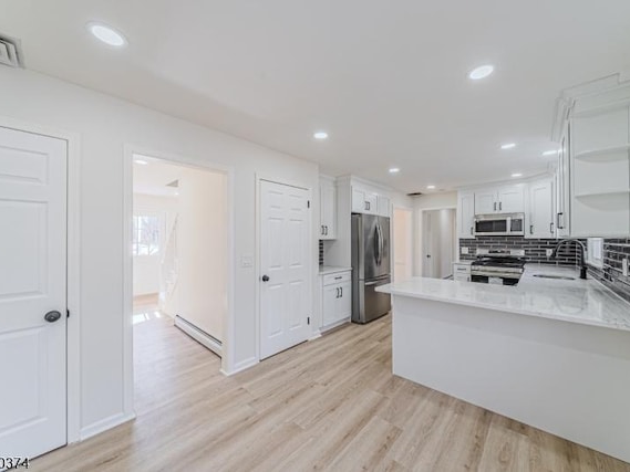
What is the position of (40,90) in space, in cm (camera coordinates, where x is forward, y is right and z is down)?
(183, -177, -95)

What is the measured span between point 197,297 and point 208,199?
1.41 meters

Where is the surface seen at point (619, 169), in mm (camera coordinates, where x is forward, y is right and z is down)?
(1725, 2005, -437)

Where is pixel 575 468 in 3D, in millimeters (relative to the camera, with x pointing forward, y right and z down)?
(1608, 1588, 1417)

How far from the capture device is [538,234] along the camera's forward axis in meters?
4.49

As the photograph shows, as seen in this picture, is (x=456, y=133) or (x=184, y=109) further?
(x=456, y=133)

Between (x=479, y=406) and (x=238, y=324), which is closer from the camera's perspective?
(x=479, y=406)

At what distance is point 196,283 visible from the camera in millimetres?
3945

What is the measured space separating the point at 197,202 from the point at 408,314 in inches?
121

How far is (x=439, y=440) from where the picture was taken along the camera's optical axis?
1871 mm

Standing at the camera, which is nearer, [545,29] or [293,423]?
[545,29]

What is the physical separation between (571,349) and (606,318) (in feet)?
1.32

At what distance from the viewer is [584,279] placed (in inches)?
126

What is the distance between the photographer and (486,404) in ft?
7.21

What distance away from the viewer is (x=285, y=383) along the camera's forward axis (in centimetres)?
265

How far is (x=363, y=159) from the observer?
3633mm

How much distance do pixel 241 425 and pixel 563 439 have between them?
2.29m

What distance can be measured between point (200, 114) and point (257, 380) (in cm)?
251

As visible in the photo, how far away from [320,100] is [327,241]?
3.03m

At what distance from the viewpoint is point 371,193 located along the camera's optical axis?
4919 millimetres

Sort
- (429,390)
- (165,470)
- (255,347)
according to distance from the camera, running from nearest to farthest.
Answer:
(165,470)
(429,390)
(255,347)

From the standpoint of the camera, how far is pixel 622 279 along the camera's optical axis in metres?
2.10

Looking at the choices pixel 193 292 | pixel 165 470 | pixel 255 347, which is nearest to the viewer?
pixel 165 470
